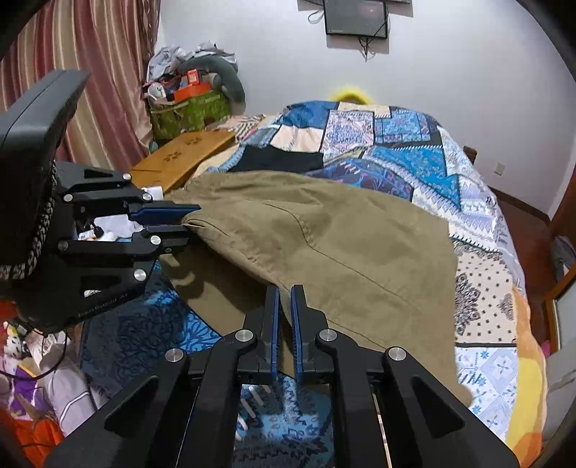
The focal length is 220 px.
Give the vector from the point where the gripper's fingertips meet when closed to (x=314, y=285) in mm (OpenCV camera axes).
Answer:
(24, -2, 34)

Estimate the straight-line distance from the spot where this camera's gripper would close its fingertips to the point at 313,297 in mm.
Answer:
36

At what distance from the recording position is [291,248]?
173mm

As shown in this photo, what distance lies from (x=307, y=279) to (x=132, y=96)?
206.5 cm

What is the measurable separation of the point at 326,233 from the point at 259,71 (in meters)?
1.740

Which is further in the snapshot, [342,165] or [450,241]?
[342,165]

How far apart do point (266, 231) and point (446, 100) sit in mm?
1666

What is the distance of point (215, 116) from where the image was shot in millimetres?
1493

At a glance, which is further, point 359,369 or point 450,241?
point 450,241

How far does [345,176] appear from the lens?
1.204ft

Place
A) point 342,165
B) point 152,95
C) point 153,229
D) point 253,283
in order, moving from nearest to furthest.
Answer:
1. point 153,229
2. point 253,283
3. point 342,165
4. point 152,95

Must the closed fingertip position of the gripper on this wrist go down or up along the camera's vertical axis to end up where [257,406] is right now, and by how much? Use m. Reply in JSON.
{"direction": "down", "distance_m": 0.069}

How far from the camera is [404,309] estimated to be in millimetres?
159

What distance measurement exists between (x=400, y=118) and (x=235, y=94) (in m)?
1.399

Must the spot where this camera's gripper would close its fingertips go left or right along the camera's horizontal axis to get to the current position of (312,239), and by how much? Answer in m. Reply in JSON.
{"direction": "right", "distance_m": 0.026}

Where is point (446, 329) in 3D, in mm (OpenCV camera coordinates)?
(160, 88, 157)

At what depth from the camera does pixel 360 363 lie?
0.205 ft

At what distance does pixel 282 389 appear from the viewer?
119 millimetres

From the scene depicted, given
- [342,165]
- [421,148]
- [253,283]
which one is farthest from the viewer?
[421,148]

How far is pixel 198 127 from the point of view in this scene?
1.405 metres

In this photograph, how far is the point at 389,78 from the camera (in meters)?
1.058

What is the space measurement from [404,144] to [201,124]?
1.394 m

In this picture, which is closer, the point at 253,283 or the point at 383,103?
the point at 253,283

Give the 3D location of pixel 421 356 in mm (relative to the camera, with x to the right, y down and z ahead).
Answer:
(108, 91, 129)

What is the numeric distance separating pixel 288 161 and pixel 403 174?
1.040 ft

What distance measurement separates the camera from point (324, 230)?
20.5 cm

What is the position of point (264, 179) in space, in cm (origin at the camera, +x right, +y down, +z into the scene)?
(-2.1, -7.6, 27.4)
